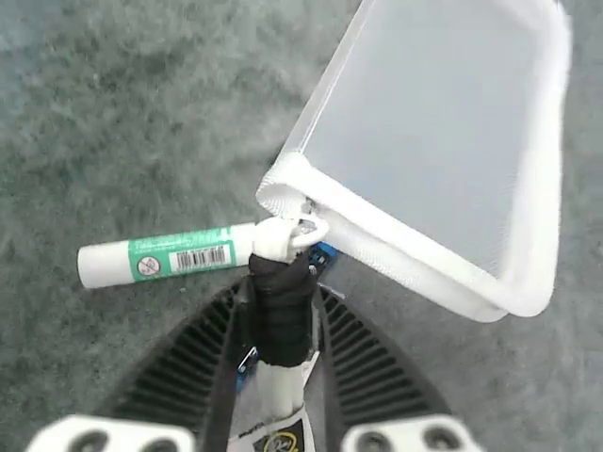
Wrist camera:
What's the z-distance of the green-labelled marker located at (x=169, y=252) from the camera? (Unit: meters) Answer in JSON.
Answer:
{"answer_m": 0.194}
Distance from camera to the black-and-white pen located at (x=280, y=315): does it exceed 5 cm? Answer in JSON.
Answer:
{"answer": true}
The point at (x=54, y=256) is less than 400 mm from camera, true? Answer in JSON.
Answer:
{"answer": true}
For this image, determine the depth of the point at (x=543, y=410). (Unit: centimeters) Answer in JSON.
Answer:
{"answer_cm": 24.1}
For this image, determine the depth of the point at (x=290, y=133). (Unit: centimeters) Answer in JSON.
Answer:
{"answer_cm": 20.9}
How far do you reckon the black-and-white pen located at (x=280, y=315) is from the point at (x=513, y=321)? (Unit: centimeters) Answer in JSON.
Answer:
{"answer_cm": 17.7}
